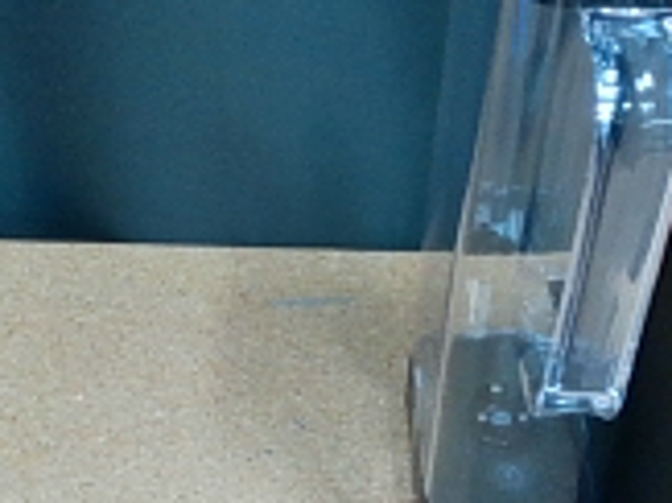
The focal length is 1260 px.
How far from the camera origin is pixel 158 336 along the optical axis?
0.66 metres

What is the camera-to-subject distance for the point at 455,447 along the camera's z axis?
514 mm

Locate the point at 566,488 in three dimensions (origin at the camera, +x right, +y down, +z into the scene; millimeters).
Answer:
(95, 97, 524)

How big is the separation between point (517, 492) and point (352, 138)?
0.23m

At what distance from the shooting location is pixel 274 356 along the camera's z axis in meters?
0.65

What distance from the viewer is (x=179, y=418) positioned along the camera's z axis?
61.3 cm

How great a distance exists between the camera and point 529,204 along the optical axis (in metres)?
0.41

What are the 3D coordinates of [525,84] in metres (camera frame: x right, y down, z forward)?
(0.059, -0.052, 0.391)

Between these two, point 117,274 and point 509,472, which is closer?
point 509,472

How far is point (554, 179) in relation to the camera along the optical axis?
396 mm

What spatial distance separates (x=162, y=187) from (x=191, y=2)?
11.8 cm

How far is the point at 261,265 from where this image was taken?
2.301ft

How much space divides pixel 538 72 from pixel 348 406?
10.94 inches

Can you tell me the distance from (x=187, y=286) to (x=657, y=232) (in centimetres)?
35.5

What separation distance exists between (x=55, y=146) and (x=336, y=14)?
0.17 meters

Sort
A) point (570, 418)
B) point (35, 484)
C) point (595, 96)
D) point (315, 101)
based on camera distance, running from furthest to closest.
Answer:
point (315, 101)
point (35, 484)
point (570, 418)
point (595, 96)

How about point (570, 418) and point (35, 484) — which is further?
point (35, 484)

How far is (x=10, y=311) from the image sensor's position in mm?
665

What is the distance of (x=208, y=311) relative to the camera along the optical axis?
67.1 centimetres

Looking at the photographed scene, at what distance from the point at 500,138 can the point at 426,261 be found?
0.15m

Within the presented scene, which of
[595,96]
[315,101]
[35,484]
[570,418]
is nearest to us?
[595,96]

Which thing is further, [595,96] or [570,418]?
[570,418]

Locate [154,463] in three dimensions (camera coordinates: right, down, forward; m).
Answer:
(-0.084, 0.099, 0.591)
